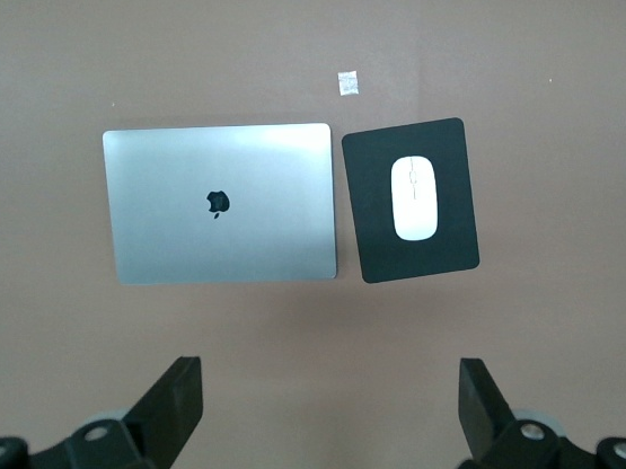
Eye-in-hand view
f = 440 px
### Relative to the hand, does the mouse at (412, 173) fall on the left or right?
Right, that's it.

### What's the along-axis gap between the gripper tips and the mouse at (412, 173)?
Roughly 43.2 cm ahead of the tips.

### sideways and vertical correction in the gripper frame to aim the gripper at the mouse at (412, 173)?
Move 8.1 cm to the right and 6.5 cm up.

